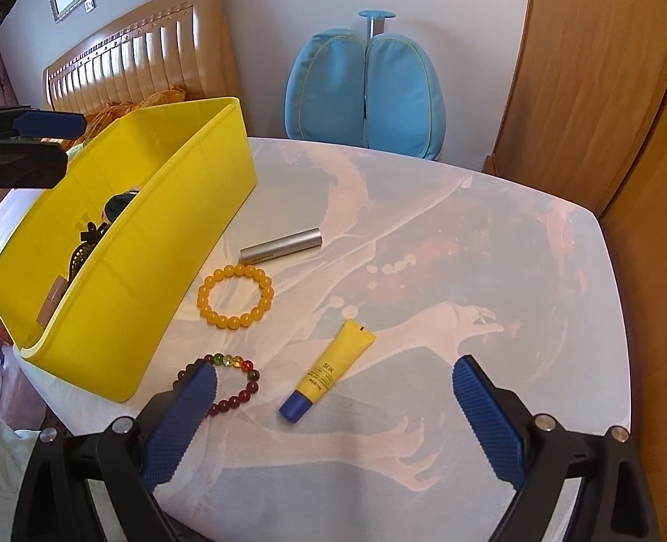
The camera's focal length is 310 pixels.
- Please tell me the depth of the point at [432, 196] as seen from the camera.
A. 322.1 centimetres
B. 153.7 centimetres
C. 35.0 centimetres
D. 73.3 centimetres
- C.
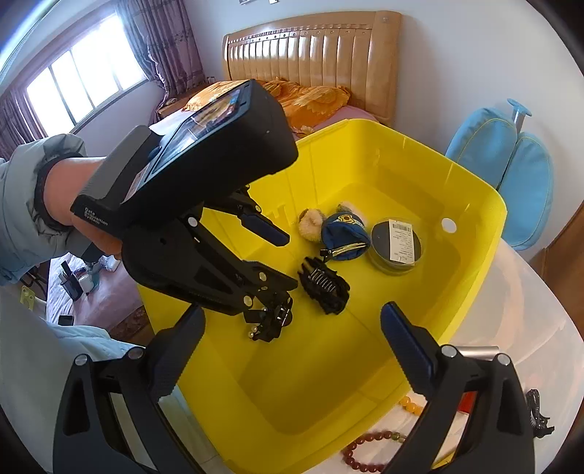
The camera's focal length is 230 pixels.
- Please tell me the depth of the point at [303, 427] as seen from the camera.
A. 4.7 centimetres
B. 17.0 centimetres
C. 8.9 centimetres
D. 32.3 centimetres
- B.
